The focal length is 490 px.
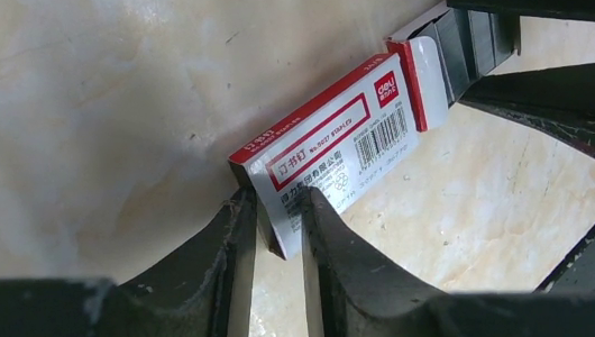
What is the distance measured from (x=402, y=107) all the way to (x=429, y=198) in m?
0.059

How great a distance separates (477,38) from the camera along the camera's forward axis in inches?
7.57

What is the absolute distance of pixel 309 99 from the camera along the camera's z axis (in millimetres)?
160

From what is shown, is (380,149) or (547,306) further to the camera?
(380,149)

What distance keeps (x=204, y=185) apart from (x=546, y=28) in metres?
0.202

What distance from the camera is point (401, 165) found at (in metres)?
0.199

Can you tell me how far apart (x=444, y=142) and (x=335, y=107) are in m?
0.080

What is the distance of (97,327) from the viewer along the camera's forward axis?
0.040 meters

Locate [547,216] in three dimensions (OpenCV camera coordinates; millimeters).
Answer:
(150, 28, 300)

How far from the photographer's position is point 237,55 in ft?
0.455

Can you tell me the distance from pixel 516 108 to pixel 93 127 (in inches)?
5.72

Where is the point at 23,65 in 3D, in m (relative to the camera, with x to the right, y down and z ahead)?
(-0.062, -0.023, 0.104)

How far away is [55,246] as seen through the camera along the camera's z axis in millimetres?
119

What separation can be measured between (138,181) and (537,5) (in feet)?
0.435

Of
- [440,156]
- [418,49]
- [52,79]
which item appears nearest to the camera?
[52,79]

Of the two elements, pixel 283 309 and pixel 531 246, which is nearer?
pixel 283 309

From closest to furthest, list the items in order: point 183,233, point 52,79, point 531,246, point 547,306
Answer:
1. point 547,306
2. point 52,79
3. point 183,233
4. point 531,246

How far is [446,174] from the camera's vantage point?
221 mm

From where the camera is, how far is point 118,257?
0.131 m

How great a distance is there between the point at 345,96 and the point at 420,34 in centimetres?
4.1

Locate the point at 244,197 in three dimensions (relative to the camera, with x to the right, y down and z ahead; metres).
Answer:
(-0.016, 0.008, 0.140)

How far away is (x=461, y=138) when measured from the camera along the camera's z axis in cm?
22.2

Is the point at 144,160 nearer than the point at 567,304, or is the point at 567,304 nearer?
the point at 567,304
